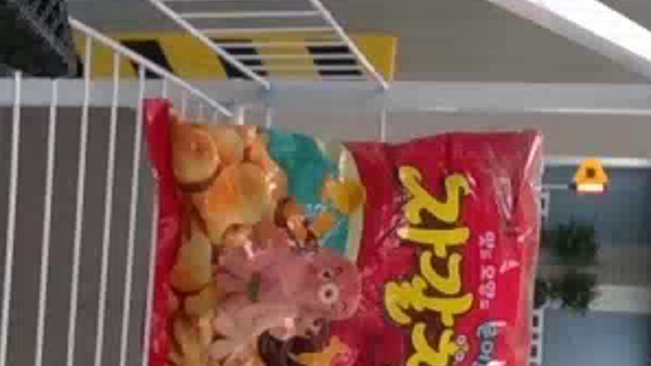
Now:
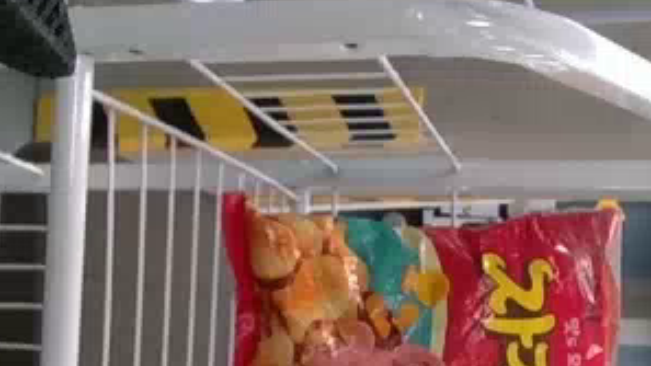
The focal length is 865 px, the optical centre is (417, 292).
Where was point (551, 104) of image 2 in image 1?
[523, 55]
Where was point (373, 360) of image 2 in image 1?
[288, 263]
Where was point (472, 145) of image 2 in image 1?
hidden
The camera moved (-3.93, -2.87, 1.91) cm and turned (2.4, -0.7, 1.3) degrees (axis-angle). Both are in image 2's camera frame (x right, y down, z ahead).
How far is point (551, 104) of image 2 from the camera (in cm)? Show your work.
In image 1: (523, 55)
Lens distortion: small
Without the rotation = (523, 55) rotated by (-2.4, 0.7, -1.3) degrees = (528, 91)
Disparity in x = 528 − 551 = -23 px
Pixels from centre = 528 − 417 = 111 px
Depth = (focal length × move right − pixels from centre × move ahead) ÷ disparity = (865 × (-3.93) − 111 × 1.91) ÷ (-23) = (-3399.45 − 212.01) ÷ (-23) = -3611.46 ÷ (-23) = 157.0 cm
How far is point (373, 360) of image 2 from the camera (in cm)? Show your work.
In image 1: (288, 263)
Lens distortion: small
Without the rotation = (288, 263) rotated by (-2.4, 0.7, -1.3) degrees = (299, 302)
Disparity in x = 299 − 373 = -74 px
Pixels from centre = 299 − 417 = -118 px
Depth = (focal length × move right − pixels from centre × move ahead) ÷ disparity = (865 × (-3.93) − (-118) × 1.91) ÷ (-74) = (-3399.45 − (-225.38)) ÷ (-74) = -3174.07 ÷ (-74) = 42.9 cm
